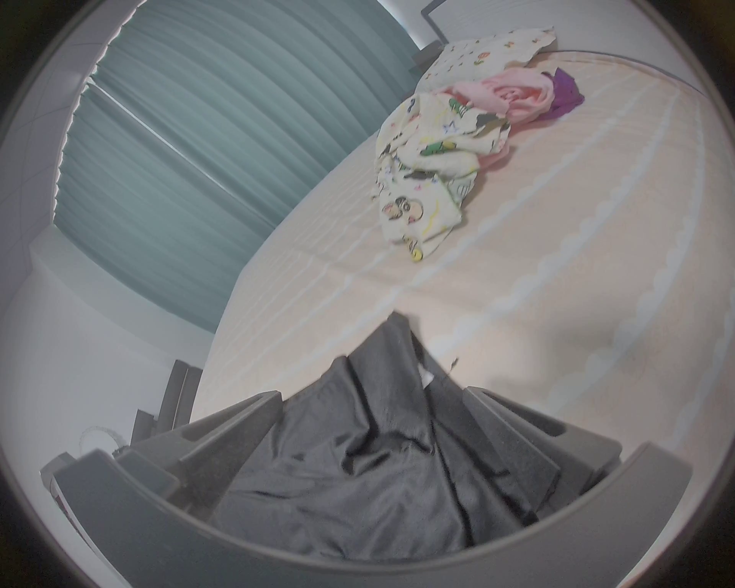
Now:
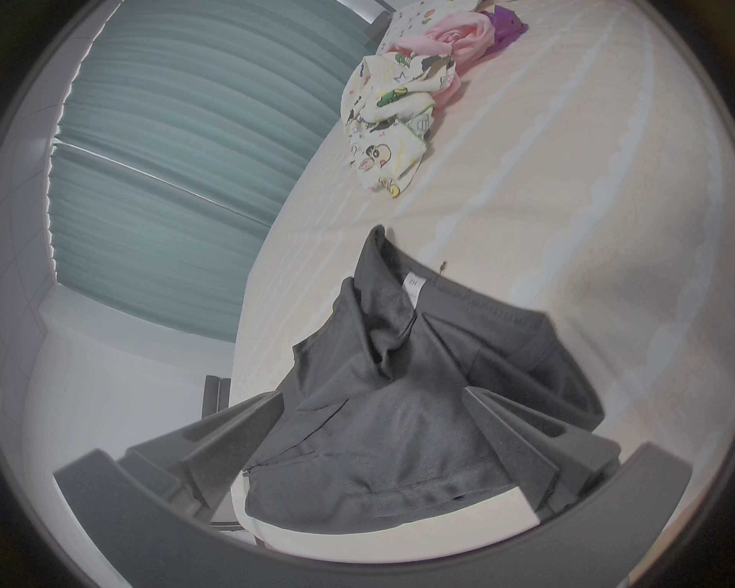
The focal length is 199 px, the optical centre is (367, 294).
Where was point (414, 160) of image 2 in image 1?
[445, 227]
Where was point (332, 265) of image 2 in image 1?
[333, 309]
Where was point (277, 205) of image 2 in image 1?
[285, 207]
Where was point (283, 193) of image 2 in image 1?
[292, 196]
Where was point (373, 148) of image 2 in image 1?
[405, 200]
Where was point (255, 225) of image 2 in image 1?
[257, 221]
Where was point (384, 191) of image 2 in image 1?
[404, 248]
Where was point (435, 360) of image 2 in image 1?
[427, 464]
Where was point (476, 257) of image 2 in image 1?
[489, 371]
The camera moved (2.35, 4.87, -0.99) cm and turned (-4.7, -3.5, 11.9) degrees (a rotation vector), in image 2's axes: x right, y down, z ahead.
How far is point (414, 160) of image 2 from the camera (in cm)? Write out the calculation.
Match in image 1: (445, 227)
Lens distortion: too large to triangulate
Depth ≈ 19.6 cm
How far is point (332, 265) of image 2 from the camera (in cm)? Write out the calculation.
Match in image 1: (333, 309)
Lens distortion: small
With the camera's turn undone = (333, 309) rotated by (4.7, 3.5, -11.9) degrees = (348, 298)
Shift in y = 298 - 265 = 33 px
Pixels from centre = 298 - 294 = 4 px
Depth = (focal length × move down - pixels from centre × move ahead) / shift = (199 × 4.87 - 4 × (-0.99)) / 33 = (969.13 - (-3.96)) / 33 = 973.09 / 33 = 29.5 cm
